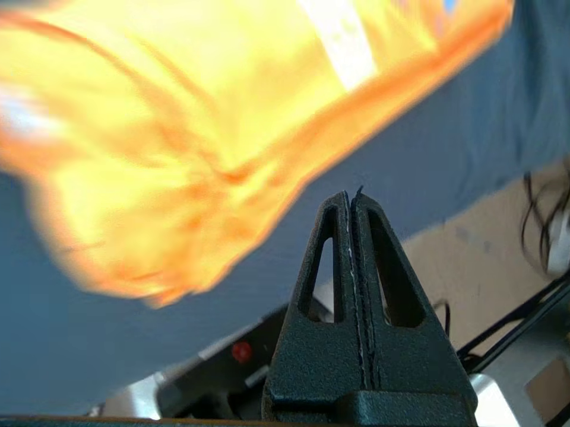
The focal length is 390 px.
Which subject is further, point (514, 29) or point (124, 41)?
point (514, 29)

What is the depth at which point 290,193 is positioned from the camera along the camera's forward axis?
0.25 m

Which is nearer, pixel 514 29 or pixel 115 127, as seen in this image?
pixel 115 127

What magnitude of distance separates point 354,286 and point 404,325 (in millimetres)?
15

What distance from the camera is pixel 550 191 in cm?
105.3

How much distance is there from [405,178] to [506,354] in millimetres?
193

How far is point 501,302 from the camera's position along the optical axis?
98.1 cm

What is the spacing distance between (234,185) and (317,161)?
5.7cm

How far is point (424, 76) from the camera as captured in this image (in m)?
0.24

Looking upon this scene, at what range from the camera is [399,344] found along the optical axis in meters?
0.08

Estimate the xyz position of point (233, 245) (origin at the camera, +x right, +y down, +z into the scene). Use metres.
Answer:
(-0.032, 0.021, 0.242)

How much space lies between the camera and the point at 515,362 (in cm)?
33.0

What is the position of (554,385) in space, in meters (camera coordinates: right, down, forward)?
(0.256, 0.164, 0.340)

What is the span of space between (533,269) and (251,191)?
1074 millimetres

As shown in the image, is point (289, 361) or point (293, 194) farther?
point (293, 194)

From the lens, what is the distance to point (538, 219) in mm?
1033

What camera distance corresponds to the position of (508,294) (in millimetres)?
990

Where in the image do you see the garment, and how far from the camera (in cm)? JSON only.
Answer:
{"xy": [172, 149], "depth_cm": 21.5}
